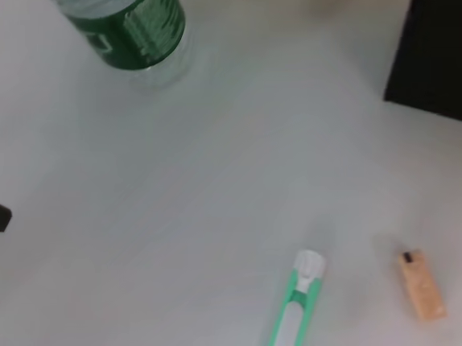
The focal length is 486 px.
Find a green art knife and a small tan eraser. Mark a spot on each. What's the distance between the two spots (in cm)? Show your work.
Green art knife: pixel (296, 306), depth ≈ 24.0 cm
Small tan eraser: pixel (421, 286), depth ≈ 22.5 cm
Gap in the image plane ≈ 5.6 cm
Depth gap = 24.0 - 22.5 = 1.5 cm
Distance = √(gap in the image plane² + depth gap²) = √(5.6² + 1.5²) = 5.8 cm
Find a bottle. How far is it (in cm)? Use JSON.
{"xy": [128, 16], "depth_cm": 24.3}
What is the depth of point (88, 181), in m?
0.30
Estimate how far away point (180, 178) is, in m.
0.29
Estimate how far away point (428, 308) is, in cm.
22.3
